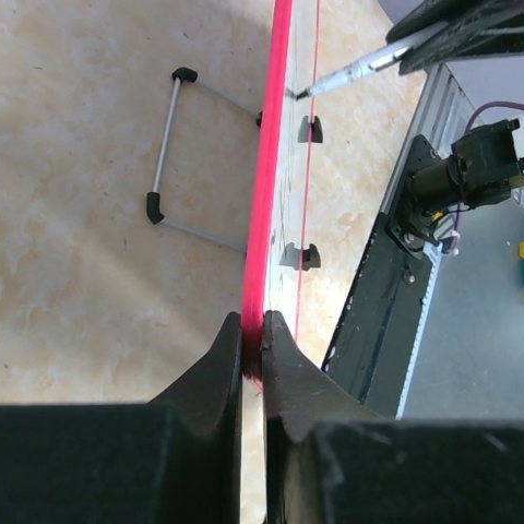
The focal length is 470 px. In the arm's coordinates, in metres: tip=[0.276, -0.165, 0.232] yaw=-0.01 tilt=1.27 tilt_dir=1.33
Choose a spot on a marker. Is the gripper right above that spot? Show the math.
Marker: pixel (384, 57)
Spot straight below the gripper: (63, 372)
Error right in the image ≈ 0.079 m
Error up in the image ≈ 0.146 m
Image right, in the arm's axes = (cos(yaw), sin(yaw)) = (cos(-0.01), sin(-0.01)) = (1.000, -0.010)
Image up, in the arm's axes = (-sin(yaw), cos(yaw)) = (0.010, 1.000)
Move = error right × image right + error up × image up = 0.079 × (1.000, -0.010) + 0.146 × (0.010, 1.000) = (0.080, 0.145) m
New position = tip + move = (0.276, -0.165) + (0.080, 0.145) = (0.356, -0.020) m
Length of the move = √(0.080² + 0.145²) = 0.166 m
Lined up (within 0.02 m)? 0.166 ≥ 0.02, so no
